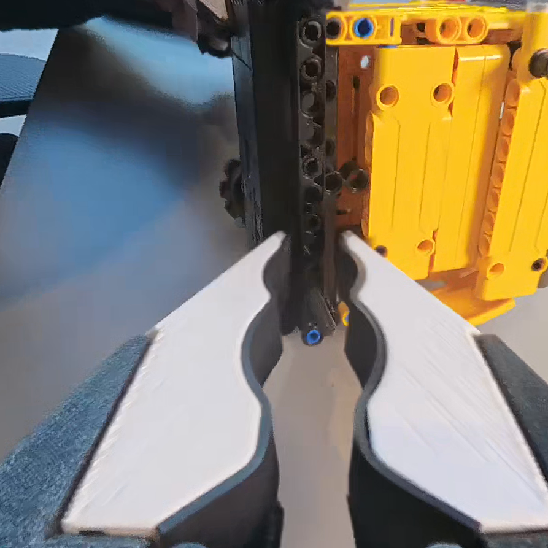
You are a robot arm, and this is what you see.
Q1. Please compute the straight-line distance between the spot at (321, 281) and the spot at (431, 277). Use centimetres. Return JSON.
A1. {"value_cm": 4.2}

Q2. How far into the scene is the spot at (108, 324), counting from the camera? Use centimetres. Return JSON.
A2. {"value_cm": 22.5}

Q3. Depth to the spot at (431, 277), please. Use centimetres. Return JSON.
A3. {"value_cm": 16.3}

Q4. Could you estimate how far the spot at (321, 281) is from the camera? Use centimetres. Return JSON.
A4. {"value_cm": 14.8}

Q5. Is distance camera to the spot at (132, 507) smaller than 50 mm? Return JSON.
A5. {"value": false}

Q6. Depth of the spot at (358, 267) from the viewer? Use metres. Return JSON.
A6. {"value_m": 0.117}

